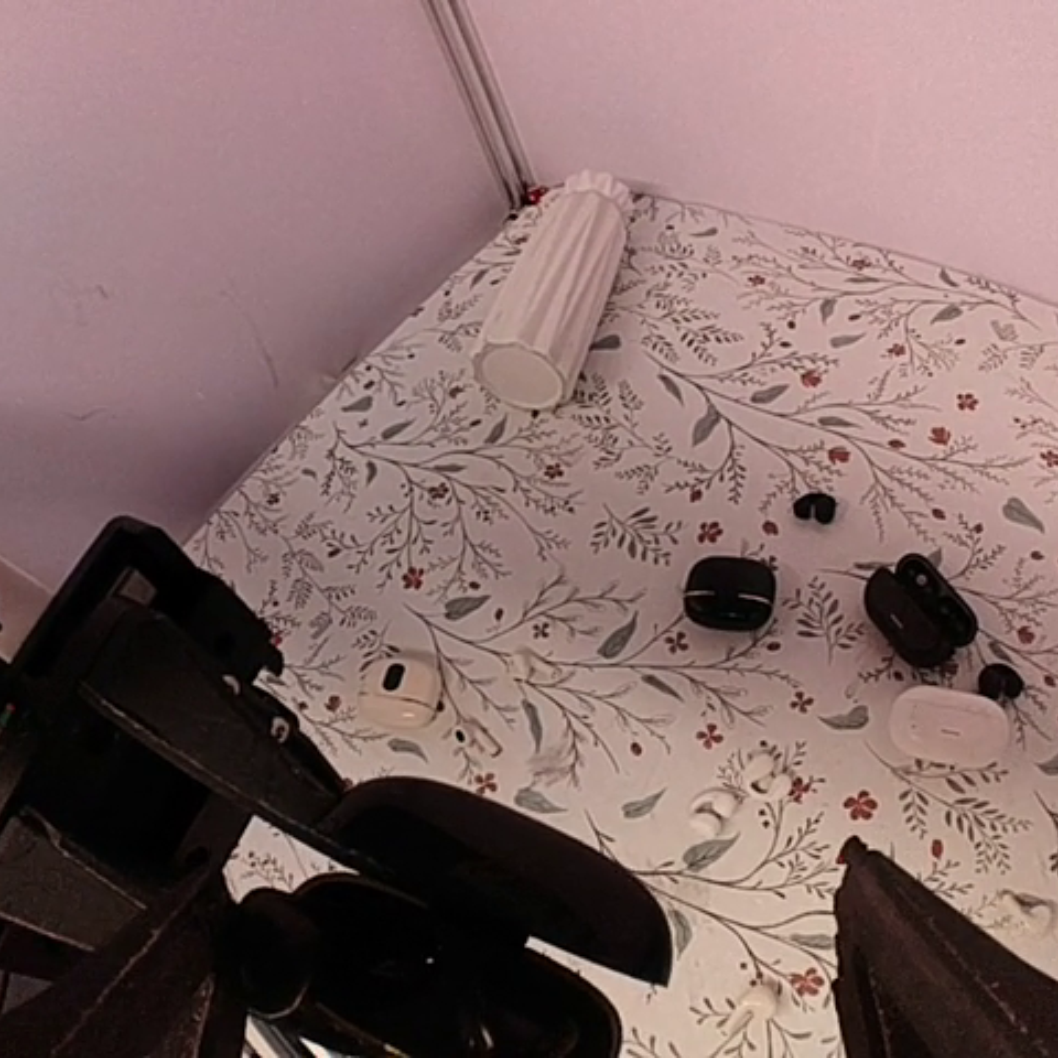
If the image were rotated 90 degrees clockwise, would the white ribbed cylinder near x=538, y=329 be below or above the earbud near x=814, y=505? Above
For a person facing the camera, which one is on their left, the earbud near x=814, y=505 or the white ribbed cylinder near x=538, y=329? The earbud
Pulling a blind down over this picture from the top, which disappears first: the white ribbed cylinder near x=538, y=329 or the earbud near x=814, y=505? The white ribbed cylinder
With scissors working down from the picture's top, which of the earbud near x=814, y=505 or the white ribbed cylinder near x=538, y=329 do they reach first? The white ribbed cylinder
